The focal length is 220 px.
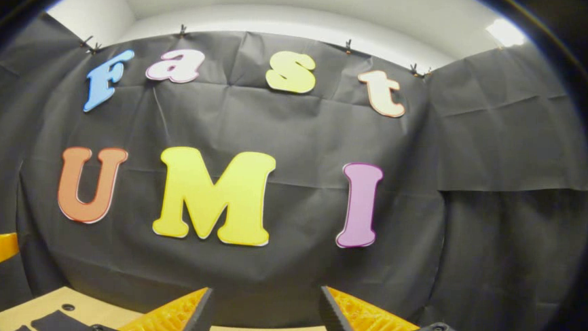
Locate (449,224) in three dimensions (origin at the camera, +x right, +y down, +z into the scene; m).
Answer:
(0.650, 0.231, 0.698)

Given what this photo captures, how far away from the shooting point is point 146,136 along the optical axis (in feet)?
1.926

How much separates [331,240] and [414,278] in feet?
1.456

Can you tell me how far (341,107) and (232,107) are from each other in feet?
1.298

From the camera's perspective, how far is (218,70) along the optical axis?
730 mm

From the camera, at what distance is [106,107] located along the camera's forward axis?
0.559 meters

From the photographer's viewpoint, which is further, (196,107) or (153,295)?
(196,107)

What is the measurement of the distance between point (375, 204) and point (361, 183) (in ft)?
0.319

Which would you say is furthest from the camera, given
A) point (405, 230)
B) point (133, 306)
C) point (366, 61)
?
point (366, 61)

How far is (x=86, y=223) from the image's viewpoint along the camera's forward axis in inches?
17.30

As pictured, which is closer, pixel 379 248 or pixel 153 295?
pixel 153 295

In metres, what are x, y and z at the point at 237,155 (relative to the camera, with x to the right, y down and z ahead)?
(-0.168, -0.035, 0.637)

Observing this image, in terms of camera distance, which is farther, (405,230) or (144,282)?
(405,230)

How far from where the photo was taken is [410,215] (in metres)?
0.726

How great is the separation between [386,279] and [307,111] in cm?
74.8

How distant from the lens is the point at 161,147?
0.589m

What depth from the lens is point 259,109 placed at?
2.337 ft

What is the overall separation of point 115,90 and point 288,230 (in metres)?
0.873

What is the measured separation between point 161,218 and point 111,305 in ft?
1.586

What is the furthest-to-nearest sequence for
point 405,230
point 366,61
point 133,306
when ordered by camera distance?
point 366,61, point 405,230, point 133,306

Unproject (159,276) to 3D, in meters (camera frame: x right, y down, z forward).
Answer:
(-0.397, 0.360, 0.471)

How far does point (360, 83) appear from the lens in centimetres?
85.8

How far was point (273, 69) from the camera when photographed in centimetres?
78.0
